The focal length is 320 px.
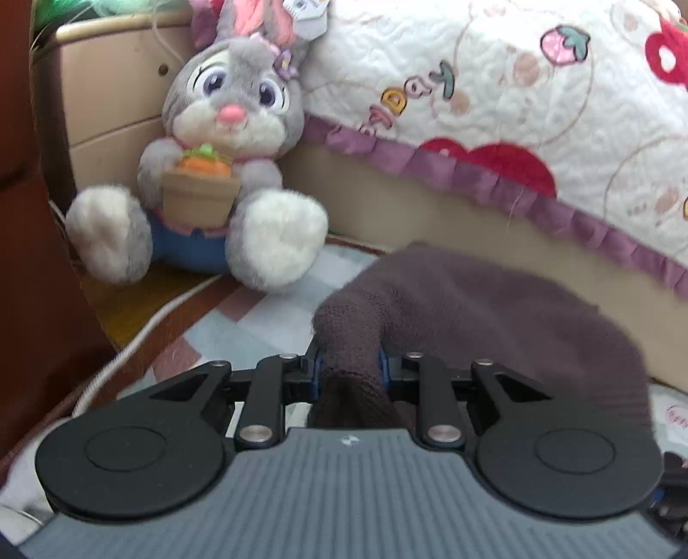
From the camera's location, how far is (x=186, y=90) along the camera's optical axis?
31.4cm

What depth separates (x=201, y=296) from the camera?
37.2cm

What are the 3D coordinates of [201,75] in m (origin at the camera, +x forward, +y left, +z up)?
(0.317, 0.185, 0.250)

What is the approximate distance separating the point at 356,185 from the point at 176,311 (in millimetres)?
321

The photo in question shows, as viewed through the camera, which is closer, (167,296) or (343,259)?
(167,296)

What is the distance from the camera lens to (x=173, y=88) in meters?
0.320

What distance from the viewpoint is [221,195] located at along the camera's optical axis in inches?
13.06

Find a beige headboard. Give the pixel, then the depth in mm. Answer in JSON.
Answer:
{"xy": [112, 108], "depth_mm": 289}

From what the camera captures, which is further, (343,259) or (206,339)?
(343,259)

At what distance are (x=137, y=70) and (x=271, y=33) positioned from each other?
193mm

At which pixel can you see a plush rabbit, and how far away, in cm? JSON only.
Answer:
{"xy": [224, 172], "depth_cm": 33.6}

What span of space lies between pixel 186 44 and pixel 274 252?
1.122ft

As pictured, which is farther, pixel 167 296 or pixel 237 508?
pixel 167 296

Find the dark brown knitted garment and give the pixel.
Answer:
(495, 318)

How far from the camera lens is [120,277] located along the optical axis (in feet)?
0.933

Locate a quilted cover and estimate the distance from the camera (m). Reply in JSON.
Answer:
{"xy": [516, 95], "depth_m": 0.336}

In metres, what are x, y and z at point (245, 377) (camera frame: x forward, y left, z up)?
(0.093, 0.032, -0.033)

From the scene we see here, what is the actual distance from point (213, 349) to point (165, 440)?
11.80 inches

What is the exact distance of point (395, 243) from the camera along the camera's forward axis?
20.54 inches

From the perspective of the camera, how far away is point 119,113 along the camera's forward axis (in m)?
0.303

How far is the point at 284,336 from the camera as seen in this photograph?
36.5cm
